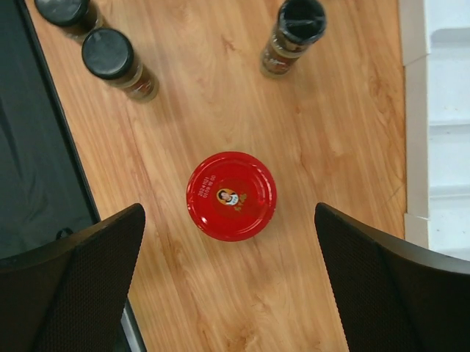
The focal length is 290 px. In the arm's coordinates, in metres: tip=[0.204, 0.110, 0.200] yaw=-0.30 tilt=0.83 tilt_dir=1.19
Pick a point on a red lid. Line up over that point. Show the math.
Red lid: pixel (230, 193)
Where the gripper would land: (224, 199)
Gap right in the image ≈ 0.005 m
Gap up in the image ≈ 0.005 m
Image right, in the arm's axes = (cos(yaw), sin(yaw)) = (cos(-0.30), sin(-0.30)) = (0.955, -0.296)
Image up, in the arm's axes = (-sin(yaw), cos(yaw)) = (0.296, 0.955)
Move = gap right · image right + gap up · image up = 0.005 · (0.955, -0.296) + 0.005 · (0.296, 0.955) = (0.006, 0.003) m
New position = tip + move = (0.204, 0.110) + (0.006, 0.003) = (0.210, 0.113) m
Distance to move = √(0.006² + 0.003²) = 0.007 m
Lined up to begin with (within 0.02 m)? 0.007 < 0.02, so yes
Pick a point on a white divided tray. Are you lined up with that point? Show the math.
White divided tray: pixel (428, 224)
Where the gripper would land: (224, 199)
Gap right in the image ≈ 0.229 m
Gap up in the image ≈ -0.041 m
Image right, in the arm's axes = (cos(yaw), sin(yaw)) = (cos(-0.30), sin(-0.30)) = (0.955, -0.296)
Image up, in the arm's axes = (-sin(yaw), cos(yaw)) = (0.296, 0.955)
Move = gap right · image right + gap up · image up = 0.229 · (0.955, -0.296) + (-0.041) · (0.296, 0.955) = (0.207, -0.107) m
New position = tip + move = (0.204, 0.110) + (0.207, -0.107) = (0.411, 0.003) m
Distance to move = √(0.207² + (-0.107)²) = 0.233 m
Lined up (within 0.02 m)? 0.233 ≥ 0.02, so no
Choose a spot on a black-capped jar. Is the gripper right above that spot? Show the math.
Black-capped jar: pixel (110, 58)
Where the gripper would land: (224, 199)
Gap right in the image ≈ -0.087 m
Gap up in the image ≈ 0.109 m
Image right, in the arm's axes = (cos(yaw), sin(yaw)) = (cos(-0.30), sin(-0.30)) = (0.955, -0.296)
Image up, in the arm's axes = (-sin(yaw), cos(yaw)) = (0.296, 0.955)
Move = gap right · image right + gap up · image up = -0.087 · (0.955, -0.296) + 0.109 · (0.296, 0.955) = (-0.051, 0.130) m
New position = tip + move = (0.204, 0.110) + (-0.051, 0.130) = (0.153, 0.240) m
Distance to move = √((-0.051)² + 0.130²) = 0.140 m
Lined up (within 0.02 m)? 0.140 ≥ 0.02, so no
